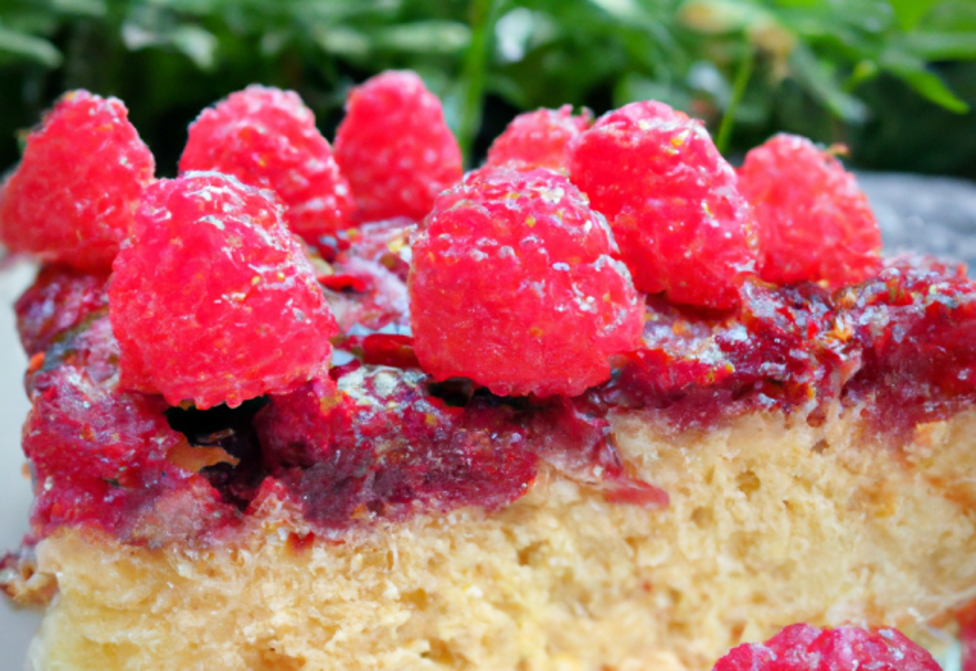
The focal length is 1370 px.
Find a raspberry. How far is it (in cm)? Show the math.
Location: (215, 295)
Endpoints: (166, 182), (255, 395)
Span in pixels = sqrt((255 - 166)^2 + (395 - 182)^2) = 231 px
Actual span ≈ 2.1 cm
Depth = focal length * actual span / span in pixels = 1370 * 2.1 / 231 = 12.5 cm
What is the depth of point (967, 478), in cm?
14.1
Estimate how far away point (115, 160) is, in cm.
13.8
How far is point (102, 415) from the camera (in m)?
0.13
